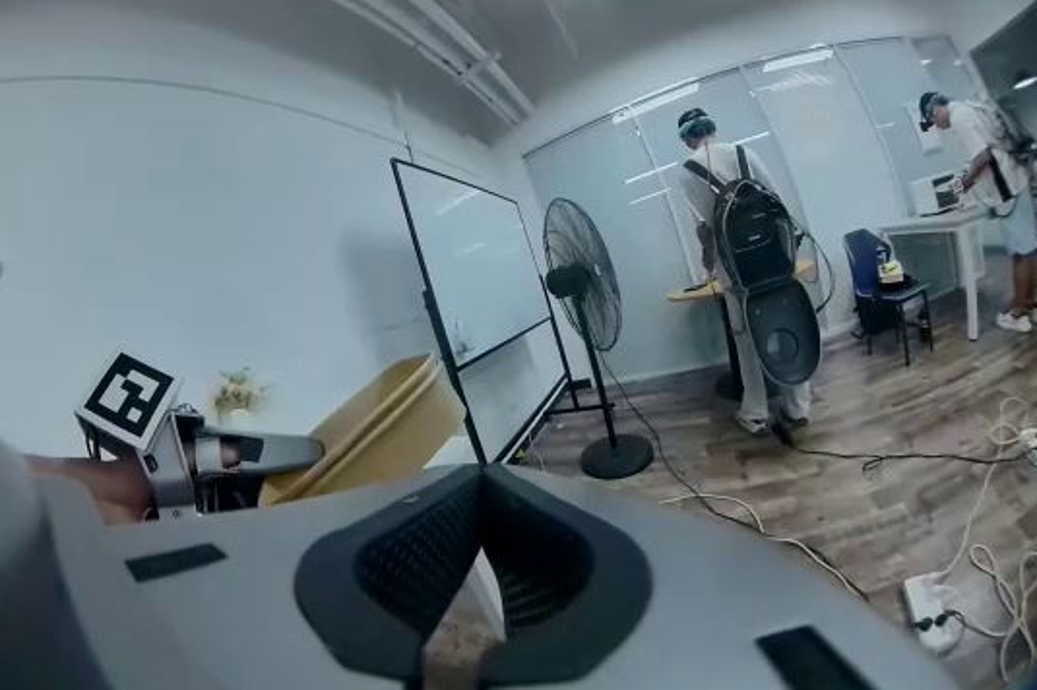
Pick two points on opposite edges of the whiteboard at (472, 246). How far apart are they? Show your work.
True span ~ 89.4 cm
Opposite edges: (450, 178), (503, 342)
Span in the image = sqrt((503 - 450)**2 + (342 - 178)**2) = 172 px
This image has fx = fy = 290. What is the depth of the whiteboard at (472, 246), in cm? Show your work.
Distance = focal length * true span / span in the image = 290 * 89.4 / 172 = 150.7 cm
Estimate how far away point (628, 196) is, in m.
2.342
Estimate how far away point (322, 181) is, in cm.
113.6
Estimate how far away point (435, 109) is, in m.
2.131
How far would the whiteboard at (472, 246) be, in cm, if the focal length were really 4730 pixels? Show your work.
Distance = focal length * true span / span in the image = 4730 * 89.4 / 172 = 2458.5 cm
